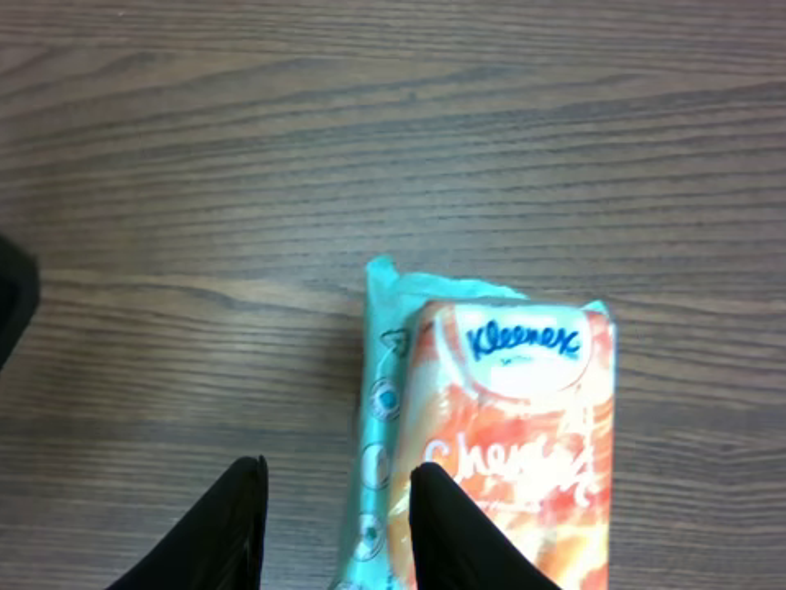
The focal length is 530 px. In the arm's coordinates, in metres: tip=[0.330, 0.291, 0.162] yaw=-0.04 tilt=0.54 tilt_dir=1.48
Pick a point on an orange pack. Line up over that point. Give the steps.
Orange pack: pixel (513, 363)
Going straight down, the gripper lands at: (332, 400)
Gap right in the picture ≈ 0.045 m
Gap up in the picture ≈ 0.021 m
Picture right, in the arm's axes = (cos(yaw), sin(yaw)) = (cos(-0.04), sin(-0.04)) = (0.999, -0.040)
Picture up, in the arm's axes = (-sin(yaw), cos(yaw)) = (0.040, 0.999)
Move = gap right * picture right + gap up * picture up = 0.045 * (0.999, -0.040) + 0.021 * (0.040, 0.999) = (0.046, 0.019) m
New position = tip + move = (0.330, 0.291) + (0.046, 0.019) = (0.376, 0.310) m
Distance to move = sqrt(0.046^2 + 0.019^2) = 0.050 m
Lined up to begin with (within 0.02 m)? 0.050 >= 0.02, so no
